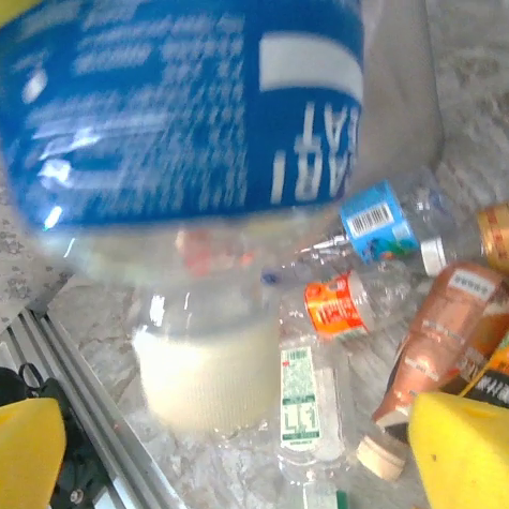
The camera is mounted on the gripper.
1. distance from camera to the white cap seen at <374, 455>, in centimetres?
approximately 29.8 centimetres
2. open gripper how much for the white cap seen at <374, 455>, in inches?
approximately 0.7 inches
